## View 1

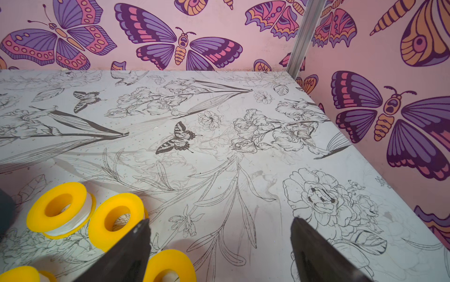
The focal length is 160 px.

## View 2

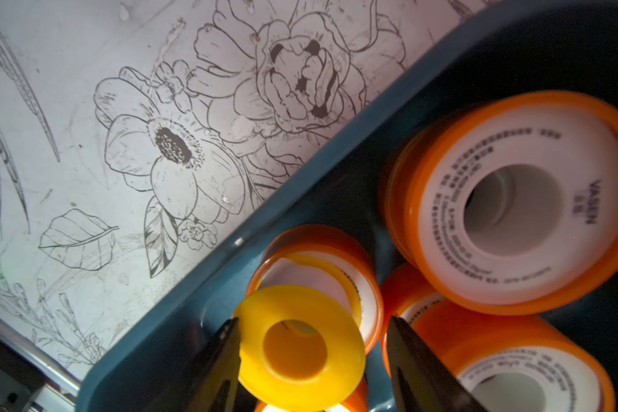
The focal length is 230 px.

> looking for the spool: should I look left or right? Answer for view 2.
right
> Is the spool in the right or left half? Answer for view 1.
left
